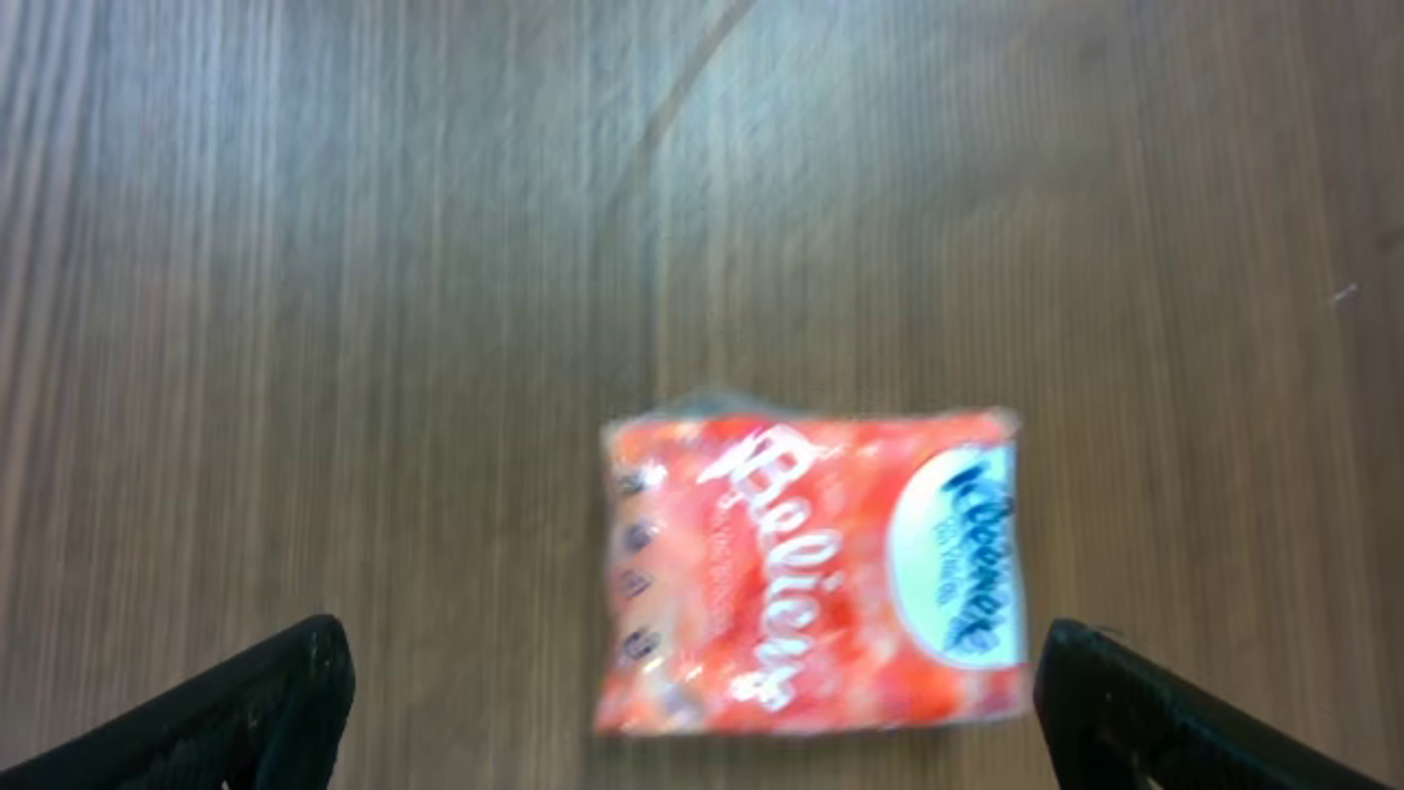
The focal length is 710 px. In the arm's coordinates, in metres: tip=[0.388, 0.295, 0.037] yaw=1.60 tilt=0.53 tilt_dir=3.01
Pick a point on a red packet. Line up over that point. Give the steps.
Red packet: pixel (817, 589)
Spot straight below the gripper: (685, 628)
Offset right in the image ≈ 0.020 m
Offset up in the image ≈ 0.005 m
Image right, in the arm's axes = (cos(yaw), sin(yaw)) = (cos(1.60), sin(1.60)) = (-0.029, 1.000)
Image up, in the arm's axes = (-sin(yaw), cos(yaw)) = (-1.000, -0.029)
Move = offset right × image right + offset up × image up = 0.020 × (-0.029, 1.000) + 0.005 × (-1.000, -0.029) = (-0.006, 0.020) m
Target = tip + move = (0.388, 0.295) + (-0.006, 0.020) = (0.382, 0.315) m
Distance to move = √((-0.006)² + 0.020²) = 0.021 m
Already lined up (within 0.02 m)? 0.021 ≥ 0.02, so no
